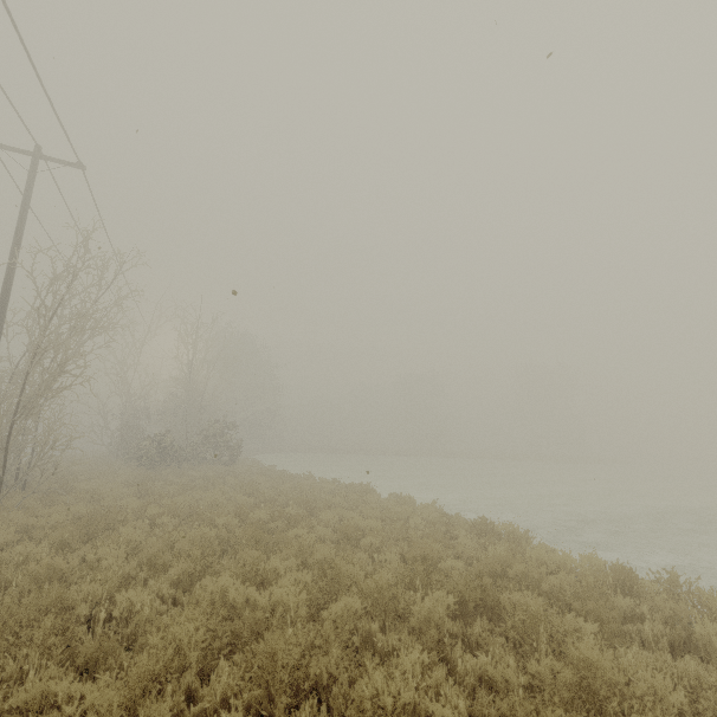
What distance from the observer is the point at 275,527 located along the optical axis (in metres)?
9.95

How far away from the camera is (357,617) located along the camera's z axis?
5201mm

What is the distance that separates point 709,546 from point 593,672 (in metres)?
11.2

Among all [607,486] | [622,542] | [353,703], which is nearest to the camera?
[353,703]

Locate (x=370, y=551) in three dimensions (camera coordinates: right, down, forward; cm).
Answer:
(27, 434, 839)

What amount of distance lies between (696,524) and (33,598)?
19.2 metres

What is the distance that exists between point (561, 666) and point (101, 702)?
442 cm

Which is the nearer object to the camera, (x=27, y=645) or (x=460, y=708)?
(x=460, y=708)

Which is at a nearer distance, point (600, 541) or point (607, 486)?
point (600, 541)

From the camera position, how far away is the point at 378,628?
4.95 metres

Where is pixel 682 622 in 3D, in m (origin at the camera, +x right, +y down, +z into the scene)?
(4.45, 3.67, 5.22)

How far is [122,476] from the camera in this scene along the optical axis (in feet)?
58.7

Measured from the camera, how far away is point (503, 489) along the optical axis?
23931 mm

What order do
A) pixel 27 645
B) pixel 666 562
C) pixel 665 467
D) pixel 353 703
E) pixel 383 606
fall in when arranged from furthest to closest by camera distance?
pixel 665 467 → pixel 666 562 → pixel 383 606 → pixel 27 645 → pixel 353 703

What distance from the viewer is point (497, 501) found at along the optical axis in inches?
725

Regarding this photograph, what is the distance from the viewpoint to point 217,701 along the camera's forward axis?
3510 mm

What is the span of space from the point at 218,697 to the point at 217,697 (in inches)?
14.0

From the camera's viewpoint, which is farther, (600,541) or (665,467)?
(665,467)

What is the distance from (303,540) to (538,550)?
467cm

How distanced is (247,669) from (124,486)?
46.0 ft

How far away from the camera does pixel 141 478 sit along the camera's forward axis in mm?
17650
